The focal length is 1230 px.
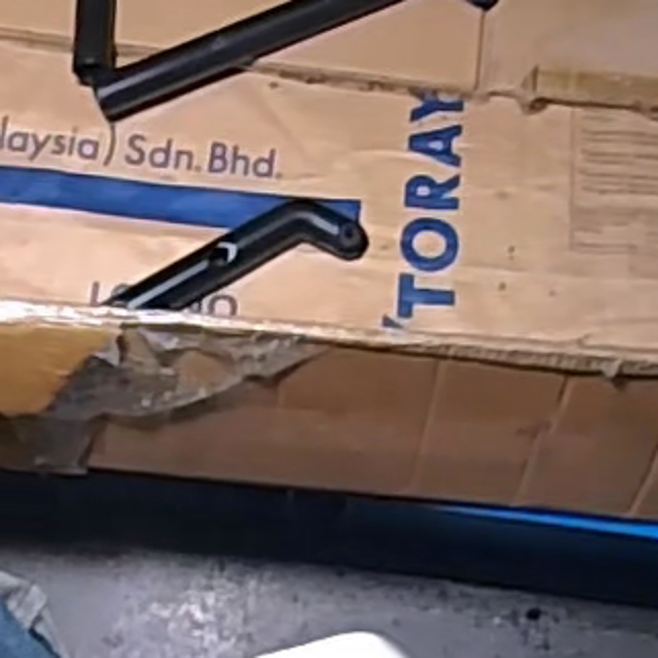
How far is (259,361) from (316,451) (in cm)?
9.3

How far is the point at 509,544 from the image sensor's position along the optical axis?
876 millimetres

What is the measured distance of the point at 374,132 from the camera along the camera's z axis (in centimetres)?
72.2

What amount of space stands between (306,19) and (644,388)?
29.4cm

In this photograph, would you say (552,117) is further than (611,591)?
No

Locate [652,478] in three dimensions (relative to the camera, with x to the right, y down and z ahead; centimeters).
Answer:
(15.4, 7.1, 62.1)

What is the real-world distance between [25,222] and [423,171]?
23.0cm

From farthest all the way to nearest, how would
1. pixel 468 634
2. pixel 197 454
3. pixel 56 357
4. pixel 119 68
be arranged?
pixel 468 634
pixel 119 68
pixel 197 454
pixel 56 357

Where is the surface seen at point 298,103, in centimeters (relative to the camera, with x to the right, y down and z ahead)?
(-1.8, -13.3, 72.3)

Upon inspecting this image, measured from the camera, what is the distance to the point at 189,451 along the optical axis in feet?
2.04

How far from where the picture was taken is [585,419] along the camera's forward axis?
0.59 m

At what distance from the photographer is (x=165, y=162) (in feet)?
2.32

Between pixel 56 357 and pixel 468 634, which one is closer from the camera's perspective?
pixel 56 357

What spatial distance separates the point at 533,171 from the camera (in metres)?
0.72

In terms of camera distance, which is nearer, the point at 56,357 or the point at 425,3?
the point at 56,357

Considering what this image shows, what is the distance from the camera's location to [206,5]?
29.20 inches

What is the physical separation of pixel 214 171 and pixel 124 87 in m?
0.07

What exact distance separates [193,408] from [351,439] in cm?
7.9

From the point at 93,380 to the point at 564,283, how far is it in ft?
0.89

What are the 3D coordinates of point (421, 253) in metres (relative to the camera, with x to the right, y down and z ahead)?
(0.051, -0.043, 0.696)

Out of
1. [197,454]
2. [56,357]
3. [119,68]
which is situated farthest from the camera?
[119,68]

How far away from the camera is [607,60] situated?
721 millimetres

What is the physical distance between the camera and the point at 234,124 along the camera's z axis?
2.343ft
